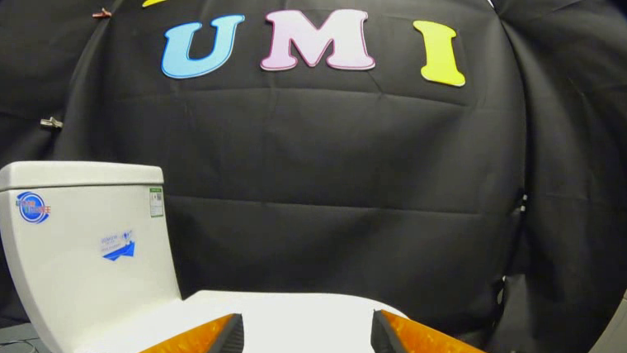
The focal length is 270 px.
**Measure how much further back pixel <364, 15> is relative to pixel <96, 195>.**
44.6 centimetres

**Measure how much further back pixel <204, 143> is relative to the tank near <87, 258>.**
49.5 centimetres

**Measure how much further back pixel <479, 207> is relative to pixel <81, 166>.**
44.8 centimetres

**Could you estimate how far pixel <93, 121> is from the camera?**
80.1 centimetres

**Length of the straight line joining pixel <90, 128> and the tank near <87, 258>?**
84.9 centimetres

**Compute the depth of pixel <90, 128> in camera coordinates.**
80.1 centimetres

**What's the spatial distance between pixel <81, 166> and pixel <479, 207>?**
99.5 centimetres

